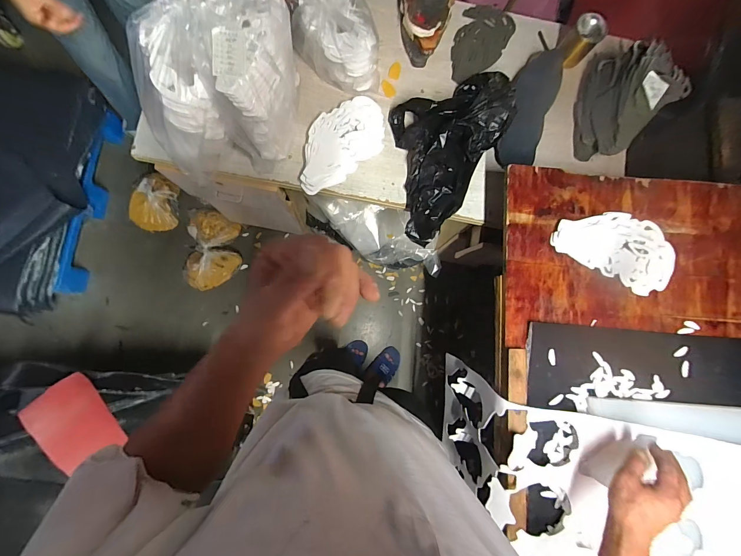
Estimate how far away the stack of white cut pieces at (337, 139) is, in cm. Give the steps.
Edge pixels: (299, 182), (383, 114)
Real span ≈ 25.3 cm
Apparent span = √((383 − 299)² + (182 − 114)²) = 108 px
Focal length ≈ 330 px
Depth = focal length × real span / apparent span = 330 × 25.3 / 108 = 77.3 cm
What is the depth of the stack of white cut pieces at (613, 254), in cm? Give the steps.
Edge pixels: (558, 222), (669, 282)
Real span ≈ 25.7 cm
Apparent span = √((669 − 558)² + (282 − 222)²) = 126 px
Depth = focal length × real span / apparent span = 330 × 25.7 / 126 = 67.3 cm
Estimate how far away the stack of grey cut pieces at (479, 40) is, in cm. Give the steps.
Edge pixels: (488, 5), (458, 84)
Real span ≈ 22.1 cm
Apparent span = √((488 − 458)² + (84 − 5)²) = 85 px
Depth = focal length × real span / apparent span = 330 × 22.1 / 85 = 85.8 cm
